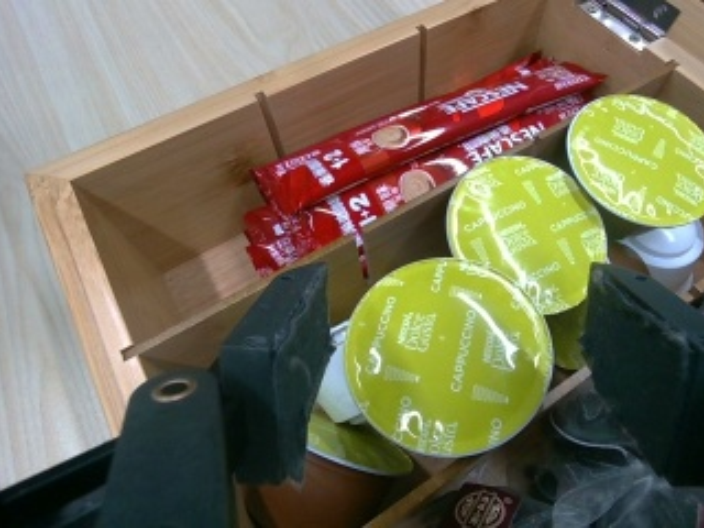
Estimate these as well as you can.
Does sliding the lid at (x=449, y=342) across to the metal hinge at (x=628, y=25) bring it closer to the camera or take it farther from the camera?
Farther
Is the lid under 8 centimetres wide?
Yes
Hey, in this wrist-cam shot, is the metal hinge down or up from the lid?
Up
Which horizontal direction does the lid take toward the metal hinge in this image, right or left?
Right
